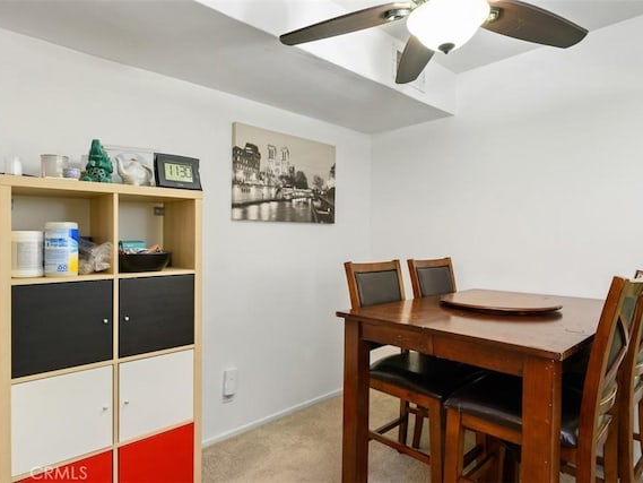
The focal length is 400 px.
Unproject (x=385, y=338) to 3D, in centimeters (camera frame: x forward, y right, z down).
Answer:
(170, 27, 41)

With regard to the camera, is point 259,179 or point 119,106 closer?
point 119,106

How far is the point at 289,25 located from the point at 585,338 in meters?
1.71

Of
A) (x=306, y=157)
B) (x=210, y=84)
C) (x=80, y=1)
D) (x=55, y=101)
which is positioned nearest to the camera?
(x=80, y=1)

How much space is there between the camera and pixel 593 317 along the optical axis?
5.77 ft

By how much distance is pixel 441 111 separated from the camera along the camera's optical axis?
2.78 meters

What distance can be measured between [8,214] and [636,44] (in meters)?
3.00

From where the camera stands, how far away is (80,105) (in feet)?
6.17

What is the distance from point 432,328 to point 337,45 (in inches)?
57.0

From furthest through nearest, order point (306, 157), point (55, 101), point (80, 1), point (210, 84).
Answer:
point (306, 157)
point (210, 84)
point (55, 101)
point (80, 1)

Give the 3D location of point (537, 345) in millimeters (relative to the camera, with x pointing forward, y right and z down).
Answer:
(1284, 682, 329)

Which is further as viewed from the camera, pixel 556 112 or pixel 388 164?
pixel 388 164

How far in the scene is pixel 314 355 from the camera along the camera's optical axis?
9.86ft

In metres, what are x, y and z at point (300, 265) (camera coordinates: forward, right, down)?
(2.88, -0.15, 0.17)

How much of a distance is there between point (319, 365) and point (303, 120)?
1.80 metres

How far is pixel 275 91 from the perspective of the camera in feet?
7.84

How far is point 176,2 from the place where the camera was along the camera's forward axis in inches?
58.6

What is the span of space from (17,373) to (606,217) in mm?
2811

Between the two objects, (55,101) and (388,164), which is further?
(388,164)

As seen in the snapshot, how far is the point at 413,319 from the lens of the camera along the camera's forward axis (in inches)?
65.5

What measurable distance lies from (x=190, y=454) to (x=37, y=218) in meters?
1.23

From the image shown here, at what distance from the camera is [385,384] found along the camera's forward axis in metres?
1.83

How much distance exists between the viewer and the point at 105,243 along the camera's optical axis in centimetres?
162
